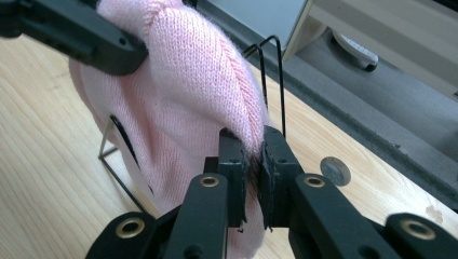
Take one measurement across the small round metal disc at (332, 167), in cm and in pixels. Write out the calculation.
True span: about 5.1 cm
Opposite edges: (322, 159), (349, 182)
Span in pixels = sqrt((349 - 322)^2 + (182 - 159)^2) = 35 px
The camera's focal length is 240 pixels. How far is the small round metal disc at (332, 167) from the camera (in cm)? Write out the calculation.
Distance from the camera = focal length * true span / span in pixels = 240 * 5.1 / 35 = 35.0 cm
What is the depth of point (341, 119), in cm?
128.9
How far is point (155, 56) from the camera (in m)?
0.089
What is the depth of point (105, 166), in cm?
29.2
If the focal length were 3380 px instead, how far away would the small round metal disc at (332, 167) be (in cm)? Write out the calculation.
Distance from the camera = focal length * true span / span in pixels = 3380 * 5.1 / 35 = 492.5 cm
